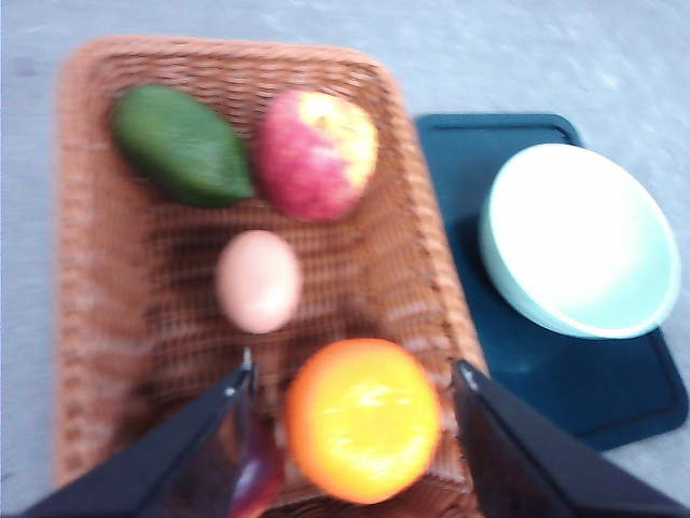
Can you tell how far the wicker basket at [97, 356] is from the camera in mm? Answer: Around 218 millimetres
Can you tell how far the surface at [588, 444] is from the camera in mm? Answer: Around 328 millimetres
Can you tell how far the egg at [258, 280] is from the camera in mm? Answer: Around 260 millimetres
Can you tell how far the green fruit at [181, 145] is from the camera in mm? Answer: Around 265 millimetres
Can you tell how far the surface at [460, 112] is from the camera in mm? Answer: Around 419 millimetres
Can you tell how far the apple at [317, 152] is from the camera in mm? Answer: Around 266 millimetres
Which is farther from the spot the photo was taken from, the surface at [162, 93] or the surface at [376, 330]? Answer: The surface at [376, 330]
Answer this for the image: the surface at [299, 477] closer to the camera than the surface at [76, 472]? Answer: No
